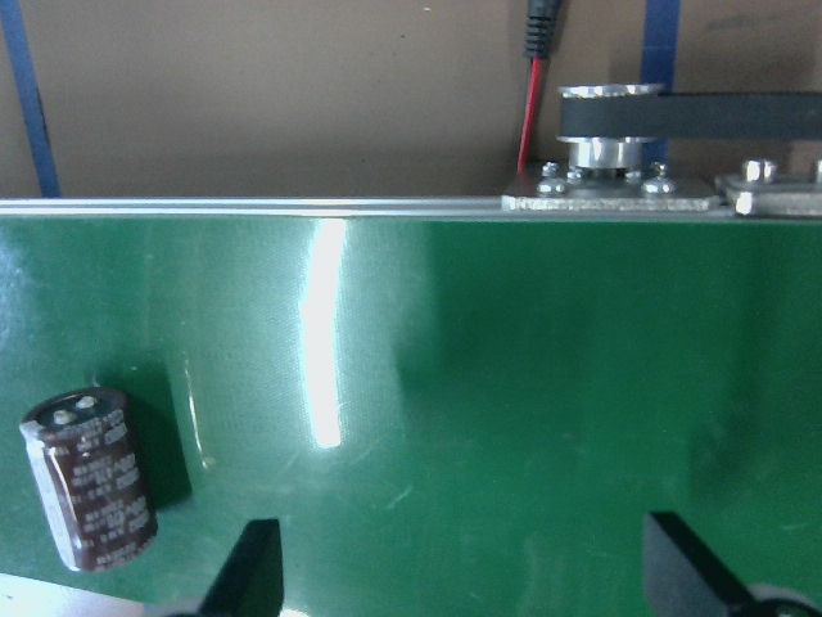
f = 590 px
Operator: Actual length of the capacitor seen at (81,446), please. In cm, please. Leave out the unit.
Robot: 6
